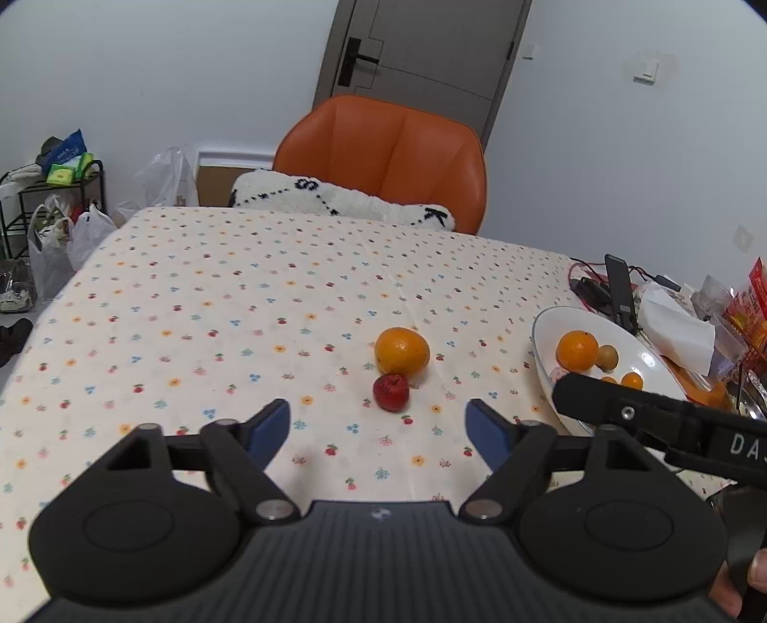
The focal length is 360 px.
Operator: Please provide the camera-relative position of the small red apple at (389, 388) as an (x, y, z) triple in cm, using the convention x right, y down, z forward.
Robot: (0.6, 4.2, 22.2)
